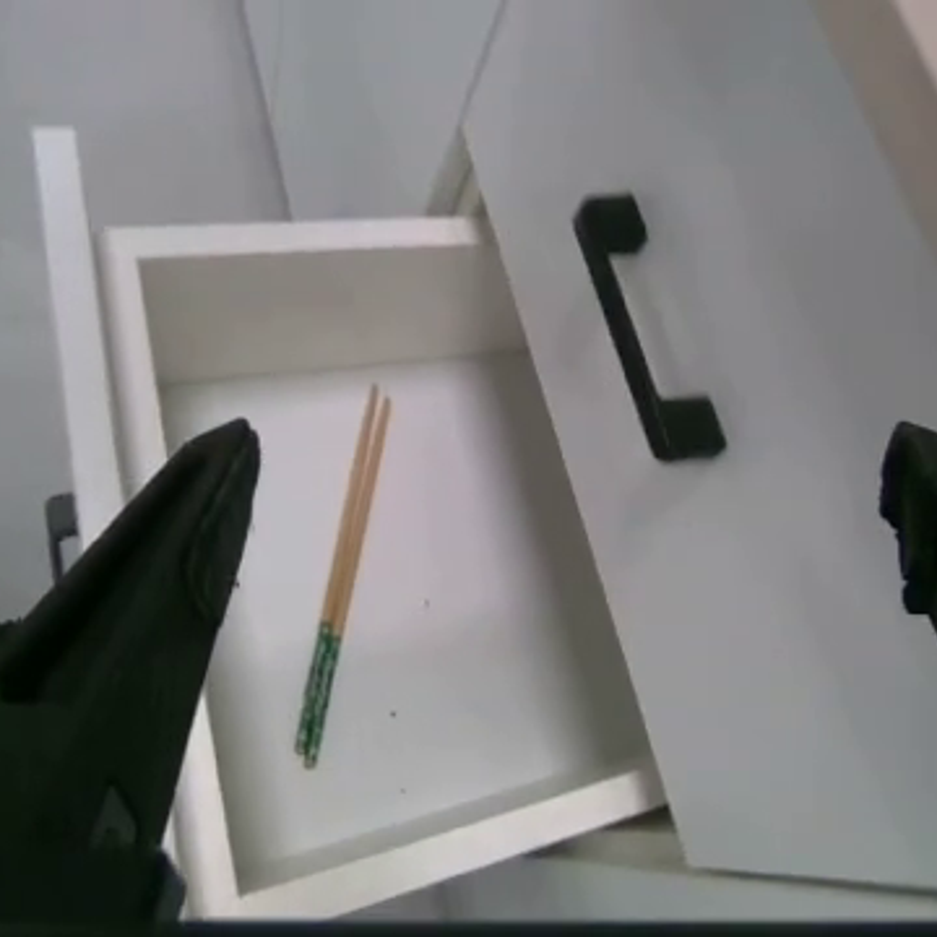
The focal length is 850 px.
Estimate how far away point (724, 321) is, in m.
0.262
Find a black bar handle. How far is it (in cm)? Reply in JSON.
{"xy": [680, 417], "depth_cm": 27.5}
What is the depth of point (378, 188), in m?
0.583
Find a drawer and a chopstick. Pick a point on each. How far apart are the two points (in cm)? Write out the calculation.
Drawer: pixel (256, 316), depth: about 47.2 cm
Chopstick: pixel (373, 430), depth: about 54.6 cm
Offset across the image: about 8.1 cm
Depth offset = 54.6 - 47.2 = 7.4 cm
Distance = sqrt(offset across the image^2 + depth offset^2) = sqrt(8.1^2 + 7.4^2) = 11.0 cm
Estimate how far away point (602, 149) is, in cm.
31.6
